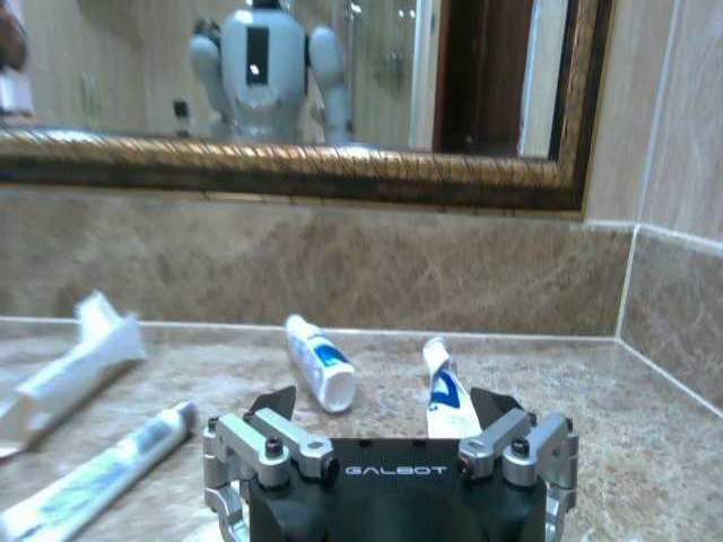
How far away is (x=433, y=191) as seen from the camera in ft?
1.52

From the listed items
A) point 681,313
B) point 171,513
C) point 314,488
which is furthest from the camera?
point 681,313

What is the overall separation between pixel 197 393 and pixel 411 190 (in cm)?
29.7

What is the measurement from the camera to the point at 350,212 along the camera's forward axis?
469 millimetres

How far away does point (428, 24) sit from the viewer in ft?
6.71

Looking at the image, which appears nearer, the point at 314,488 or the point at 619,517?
the point at 314,488

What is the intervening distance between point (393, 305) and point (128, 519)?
0.33m

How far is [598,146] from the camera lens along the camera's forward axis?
47.7 cm

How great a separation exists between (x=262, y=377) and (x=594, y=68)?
18.71 inches

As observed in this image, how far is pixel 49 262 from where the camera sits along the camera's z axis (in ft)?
1.51

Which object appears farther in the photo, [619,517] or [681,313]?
[681,313]

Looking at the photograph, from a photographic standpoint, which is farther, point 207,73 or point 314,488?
point 207,73

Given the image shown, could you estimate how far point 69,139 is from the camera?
0.43 m

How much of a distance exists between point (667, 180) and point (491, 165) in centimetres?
22.2

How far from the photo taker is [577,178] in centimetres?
46.8

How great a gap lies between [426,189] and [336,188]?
0.371ft

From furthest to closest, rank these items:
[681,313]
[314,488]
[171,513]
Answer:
1. [681,313]
2. [171,513]
3. [314,488]

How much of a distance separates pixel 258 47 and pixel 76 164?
88.7 centimetres

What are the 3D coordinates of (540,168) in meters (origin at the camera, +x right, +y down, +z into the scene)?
(0.221, -0.104, 0.458)

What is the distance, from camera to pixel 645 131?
47.6 cm

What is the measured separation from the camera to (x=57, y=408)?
0.30 metres

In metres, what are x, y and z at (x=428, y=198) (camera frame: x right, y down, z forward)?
(0.082, -0.078, 0.468)

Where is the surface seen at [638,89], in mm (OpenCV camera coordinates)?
(351, -182, 466)
